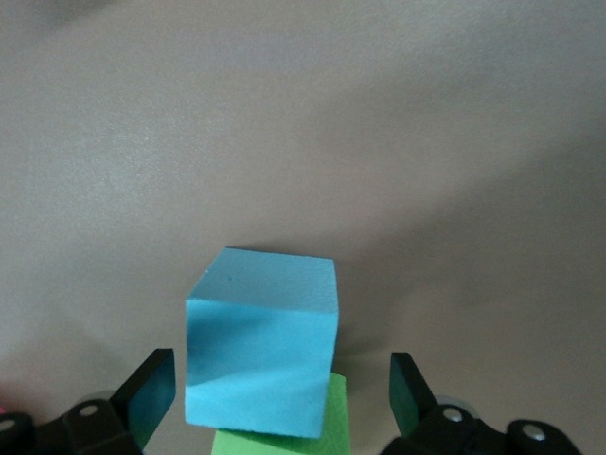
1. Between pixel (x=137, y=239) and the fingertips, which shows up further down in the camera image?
The fingertips are further down in the camera image.
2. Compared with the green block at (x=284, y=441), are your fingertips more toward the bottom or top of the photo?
The fingertips are closer to the top edge than the green block at (x=284, y=441).
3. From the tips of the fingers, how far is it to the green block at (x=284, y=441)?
The fingertips are 3.0 cm from the green block at (x=284, y=441).
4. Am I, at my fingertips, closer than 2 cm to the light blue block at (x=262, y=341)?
Nope
